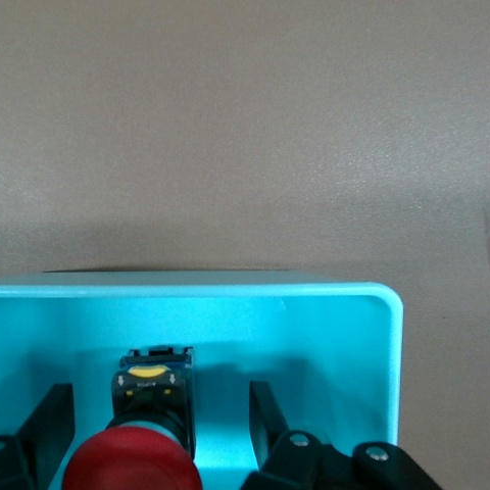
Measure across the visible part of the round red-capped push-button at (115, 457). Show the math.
Physical size ≈ 3.1 cm
Endpoints: (71, 457), (190, 457)
Size in pixels = 190 - 71 = 119 px
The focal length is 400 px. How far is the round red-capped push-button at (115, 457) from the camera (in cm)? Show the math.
Distance from the camera = focal length · physical size / size in pixels = 400 · 3.1 / 119 = 10.4 cm
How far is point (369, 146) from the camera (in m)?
0.17
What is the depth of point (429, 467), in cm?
17.9
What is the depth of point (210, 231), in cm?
17.3
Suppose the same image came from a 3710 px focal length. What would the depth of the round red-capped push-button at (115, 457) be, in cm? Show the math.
Distance from the camera = focal length · physical size / size in pixels = 3710 · 3.1 / 119 = 96.6 cm
